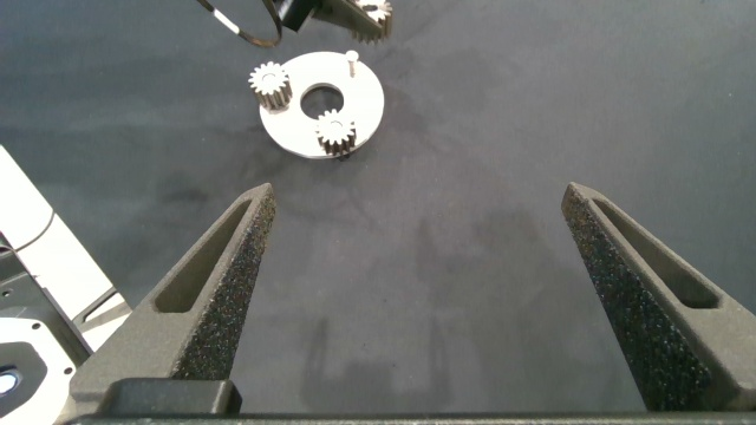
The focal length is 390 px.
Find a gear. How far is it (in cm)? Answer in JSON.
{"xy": [268, 78], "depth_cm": 40.4}
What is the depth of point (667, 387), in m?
0.08
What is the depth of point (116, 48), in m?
0.46
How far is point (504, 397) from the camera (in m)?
0.34
